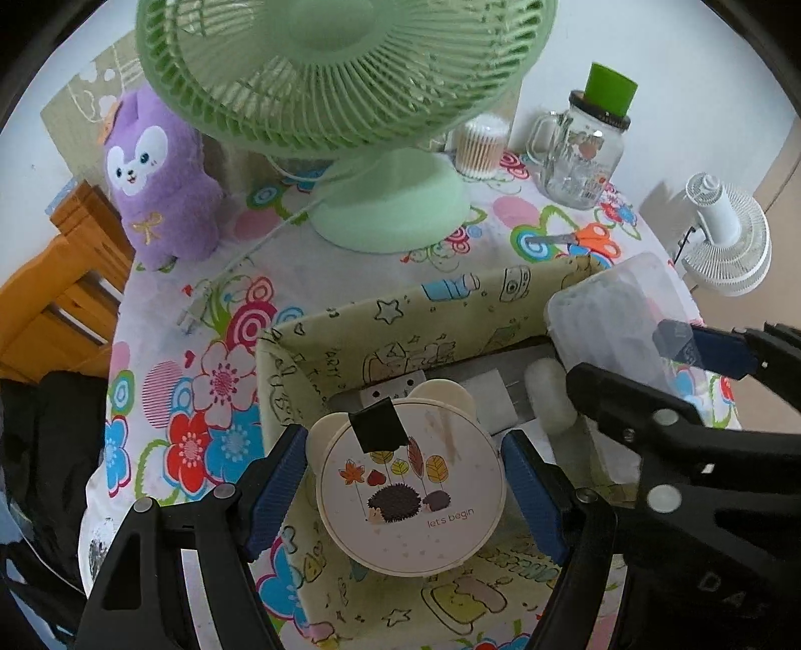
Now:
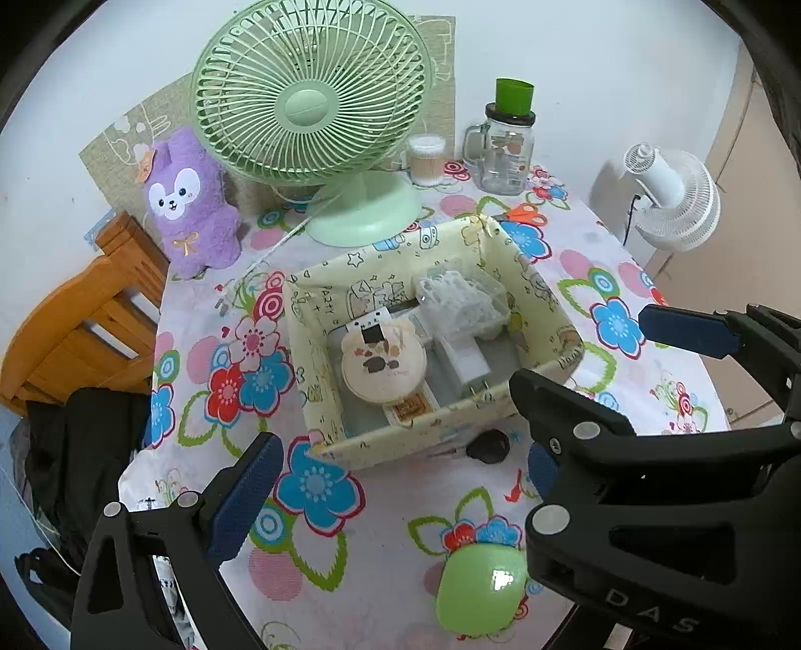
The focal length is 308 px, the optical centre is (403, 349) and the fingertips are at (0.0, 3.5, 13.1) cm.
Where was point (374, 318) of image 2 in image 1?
[404, 390]
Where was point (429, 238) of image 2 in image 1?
[517, 287]
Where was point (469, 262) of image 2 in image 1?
[562, 325]
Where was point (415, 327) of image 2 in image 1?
[476, 405]
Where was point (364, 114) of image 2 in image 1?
[428, 55]
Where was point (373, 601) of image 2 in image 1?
out of view
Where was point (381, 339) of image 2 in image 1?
[402, 442]
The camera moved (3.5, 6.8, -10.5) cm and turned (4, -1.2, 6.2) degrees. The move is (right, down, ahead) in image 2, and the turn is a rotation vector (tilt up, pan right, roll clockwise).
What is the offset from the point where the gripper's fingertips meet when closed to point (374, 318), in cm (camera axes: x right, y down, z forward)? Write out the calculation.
In image 1: (404, 390)
Lens distortion: small
With the camera's turn undone = (404, 390) rotated by (-4, 1.2, -6.2) degrees = (416, 411)
Parallax in y = 411 - 318 = 93 px
Pixels from centre = 411 - 349 = 62 px
Depth = (focal length * move down - pixels from centre * move ahead) / parallax = (308 * 6.8 - 62 * (-10.5)) / 93 = (2094.4 - (-651)) / 93 = 2745.4 / 93 = 29.5 cm
Right of the camera = (x - centre x) * depth / focal length = (374 - 403) * 29.5 / 308 = -2.8 cm
Down from the camera = (y - centre y) * depth / focal length = (318 - 349) * 29.5 / 308 = -3.0 cm
Offset = (right, down, depth) - fingertips = (-2.8, -3.0, 29.5) - (0.0, 3.5, 13.1) = (-2.8, -6.5, 16.4) cm
Is that point where the fingertips would close? no
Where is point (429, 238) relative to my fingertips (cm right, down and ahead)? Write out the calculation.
In image 1: (517, 287)
Lens distortion: small
With the camera's turn undone = (517, 287) rotated by (-4, 1.2, -6.2) degrees = (517, 296)
Parallax in x = 517 - 429 = 88 px
Pixels from centre = 517 - 403 = 114 px
Depth = (focal length * move right - pixels from centre * move ahead) / parallax = (308 * 3.5 - 114 * (-10.5)) / 88 = (1078 - (-1197)) / 88 = 2275 / 88 = 25.9 cm
Right of the camera ≈ 2.3 cm
Down from the camera ≈ -9.8 cm
Offset = (right, down, depth) - fingertips = (2.3, -9.8, 25.9) - (0.0, 3.5, 13.1) = (2.3, -13.3, 12.8) cm
Is that point where the fingertips would close? no
